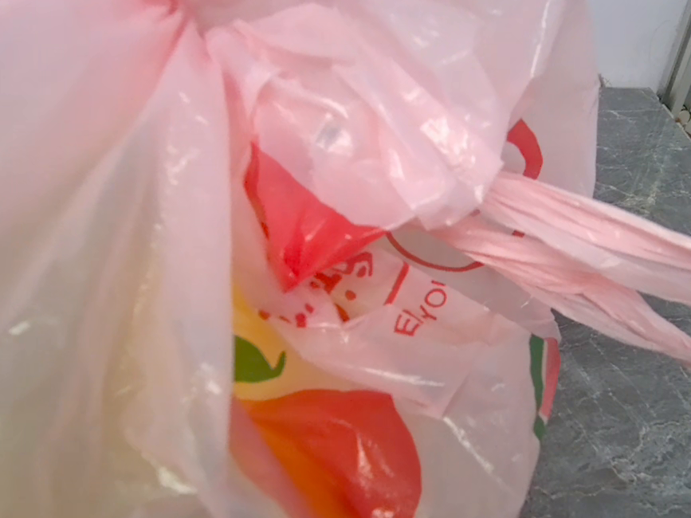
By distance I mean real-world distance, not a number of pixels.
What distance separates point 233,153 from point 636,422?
17.9 centimetres

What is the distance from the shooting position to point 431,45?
8.8 centimetres

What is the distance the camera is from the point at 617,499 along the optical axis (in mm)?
167

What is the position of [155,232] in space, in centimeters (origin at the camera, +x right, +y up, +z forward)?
(-2.5, 0.3, 8.1)

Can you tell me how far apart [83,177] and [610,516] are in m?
0.175

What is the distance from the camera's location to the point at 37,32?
3.21 inches

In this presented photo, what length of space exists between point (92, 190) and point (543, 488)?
0.161 m

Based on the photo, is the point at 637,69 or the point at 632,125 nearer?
the point at 632,125

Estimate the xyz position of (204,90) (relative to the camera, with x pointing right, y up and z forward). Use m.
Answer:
(-0.019, 0.022, 0.085)

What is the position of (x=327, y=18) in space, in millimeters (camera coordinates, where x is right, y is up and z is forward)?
(-2, 35, 89)

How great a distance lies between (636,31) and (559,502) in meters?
0.387

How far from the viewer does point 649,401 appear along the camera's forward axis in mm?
193

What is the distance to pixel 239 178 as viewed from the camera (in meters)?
0.086

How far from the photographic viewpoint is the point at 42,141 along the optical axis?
78 mm

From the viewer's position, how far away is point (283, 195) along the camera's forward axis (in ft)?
0.289

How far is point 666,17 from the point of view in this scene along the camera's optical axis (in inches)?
15.95

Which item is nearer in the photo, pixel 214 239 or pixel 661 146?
pixel 214 239

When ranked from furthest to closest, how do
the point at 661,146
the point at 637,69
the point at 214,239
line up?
the point at 637,69 > the point at 661,146 > the point at 214,239

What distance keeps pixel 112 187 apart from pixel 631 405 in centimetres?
19.4

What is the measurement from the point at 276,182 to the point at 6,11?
40 mm

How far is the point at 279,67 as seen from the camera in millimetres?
88

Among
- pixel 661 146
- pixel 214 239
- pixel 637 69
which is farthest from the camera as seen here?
pixel 637 69
